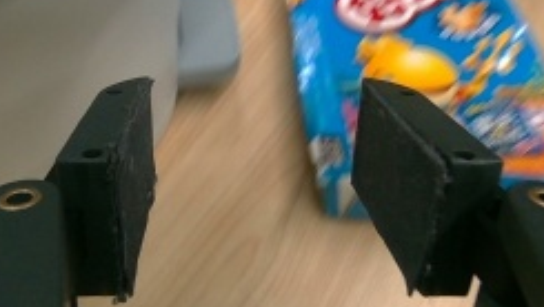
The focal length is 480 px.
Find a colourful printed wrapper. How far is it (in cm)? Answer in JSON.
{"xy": [416, 25], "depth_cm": 24.4}
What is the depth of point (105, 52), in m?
0.151
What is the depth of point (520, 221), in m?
0.061
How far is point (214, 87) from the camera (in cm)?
24.9
